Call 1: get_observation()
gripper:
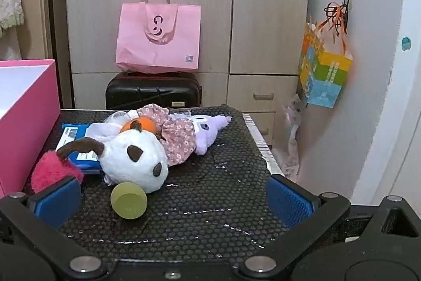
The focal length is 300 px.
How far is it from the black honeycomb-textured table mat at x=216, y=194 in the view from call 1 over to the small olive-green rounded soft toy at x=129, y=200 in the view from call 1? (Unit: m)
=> about 0.11 m
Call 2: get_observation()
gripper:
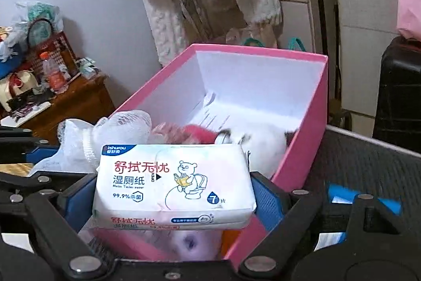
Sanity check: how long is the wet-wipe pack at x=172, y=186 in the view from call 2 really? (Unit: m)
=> about 0.07 m
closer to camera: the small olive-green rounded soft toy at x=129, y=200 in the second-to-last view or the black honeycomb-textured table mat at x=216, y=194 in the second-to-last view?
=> the small olive-green rounded soft toy
